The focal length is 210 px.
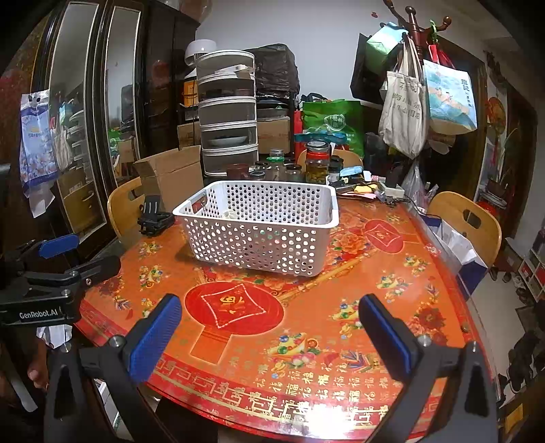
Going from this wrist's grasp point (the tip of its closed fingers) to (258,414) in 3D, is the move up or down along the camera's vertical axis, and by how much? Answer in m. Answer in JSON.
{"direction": "down", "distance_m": 0.183}

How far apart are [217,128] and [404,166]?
36.47 inches

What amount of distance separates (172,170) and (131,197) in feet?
0.919

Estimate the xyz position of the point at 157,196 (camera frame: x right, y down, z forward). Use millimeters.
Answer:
(-327, -110, 540)

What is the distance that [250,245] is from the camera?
1.189 ft

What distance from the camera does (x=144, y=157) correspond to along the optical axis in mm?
972

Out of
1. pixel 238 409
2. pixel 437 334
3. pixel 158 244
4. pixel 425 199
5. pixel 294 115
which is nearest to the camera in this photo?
pixel 238 409

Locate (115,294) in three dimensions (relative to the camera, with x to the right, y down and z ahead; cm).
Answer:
(-32.9, 12.8, 34.5)

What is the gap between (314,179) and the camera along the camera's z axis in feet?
2.549

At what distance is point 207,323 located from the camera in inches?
12.10

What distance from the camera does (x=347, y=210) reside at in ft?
2.110

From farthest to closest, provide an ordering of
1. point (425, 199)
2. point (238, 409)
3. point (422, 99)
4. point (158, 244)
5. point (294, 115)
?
1. point (294, 115)
2. point (425, 199)
3. point (422, 99)
4. point (158, 244)
5. point (238, 409)

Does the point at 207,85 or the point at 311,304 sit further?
the point at 207,85

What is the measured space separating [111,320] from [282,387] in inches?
12.83

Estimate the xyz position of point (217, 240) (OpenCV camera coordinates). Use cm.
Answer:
(-9.7, 1.2, 37.3)

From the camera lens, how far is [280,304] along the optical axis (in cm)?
34.3

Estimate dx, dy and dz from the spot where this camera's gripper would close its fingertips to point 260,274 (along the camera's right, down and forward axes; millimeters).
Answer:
(-20, 43, 281)

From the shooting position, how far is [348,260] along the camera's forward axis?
433 millimetres

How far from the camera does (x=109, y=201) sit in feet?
1.896

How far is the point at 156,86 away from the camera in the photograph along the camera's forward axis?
0.889 meters

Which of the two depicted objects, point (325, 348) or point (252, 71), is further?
point (252, 71)

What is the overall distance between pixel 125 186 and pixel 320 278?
2.583 feet

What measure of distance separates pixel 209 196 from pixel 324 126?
0.939 m

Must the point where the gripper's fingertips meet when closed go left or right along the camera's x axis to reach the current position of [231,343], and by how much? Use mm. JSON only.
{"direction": "left", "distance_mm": 59}

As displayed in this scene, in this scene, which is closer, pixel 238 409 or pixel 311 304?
pixel 238 409

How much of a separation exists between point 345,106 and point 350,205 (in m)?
0.756

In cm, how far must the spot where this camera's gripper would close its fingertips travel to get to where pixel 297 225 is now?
19.6
